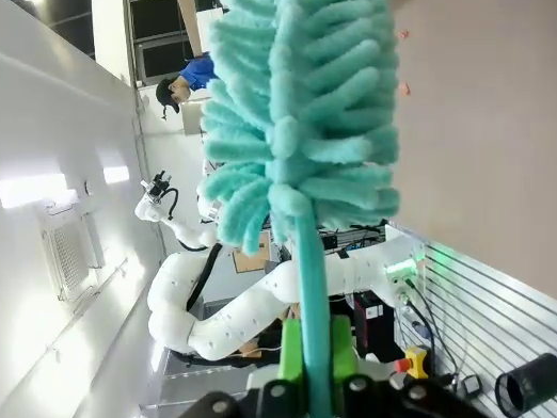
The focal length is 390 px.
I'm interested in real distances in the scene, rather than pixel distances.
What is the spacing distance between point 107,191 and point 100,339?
67.63 inches

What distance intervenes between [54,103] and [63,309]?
5.939 ft

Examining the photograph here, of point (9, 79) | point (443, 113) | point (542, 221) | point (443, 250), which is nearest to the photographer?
point (542, 221)

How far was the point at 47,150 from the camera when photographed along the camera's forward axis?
2.79 meters

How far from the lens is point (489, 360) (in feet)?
2.15

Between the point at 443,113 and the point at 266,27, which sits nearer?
the point at 266,27

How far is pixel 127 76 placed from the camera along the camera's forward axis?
210.23 inches

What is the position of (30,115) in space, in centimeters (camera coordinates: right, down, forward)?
(-191.6, -76.1, 253.8)

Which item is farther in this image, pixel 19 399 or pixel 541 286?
pixel 19 399

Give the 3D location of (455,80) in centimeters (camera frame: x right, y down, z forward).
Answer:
(23.7, -17.5, 46.7)

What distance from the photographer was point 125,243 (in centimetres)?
437.2

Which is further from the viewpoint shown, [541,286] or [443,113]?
[443,113]

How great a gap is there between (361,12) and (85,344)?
3.33 metres

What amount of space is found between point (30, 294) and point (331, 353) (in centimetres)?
267.9

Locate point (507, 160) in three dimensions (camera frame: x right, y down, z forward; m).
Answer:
(0.267, -0.060, 0.399)

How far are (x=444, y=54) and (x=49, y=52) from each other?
3.58 m

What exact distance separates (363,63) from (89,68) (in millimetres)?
4687

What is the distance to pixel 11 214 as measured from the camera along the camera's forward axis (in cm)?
212.9

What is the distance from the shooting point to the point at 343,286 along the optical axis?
0.93 meters

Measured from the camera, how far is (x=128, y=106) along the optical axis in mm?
5423

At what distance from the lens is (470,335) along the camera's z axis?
0.73 meters

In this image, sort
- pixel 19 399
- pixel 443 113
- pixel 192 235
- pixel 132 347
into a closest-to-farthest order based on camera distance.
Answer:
pixel 443 113 → pixel 192 235 → pixel 19 399 → pixel 132 347

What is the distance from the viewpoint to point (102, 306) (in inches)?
129.72
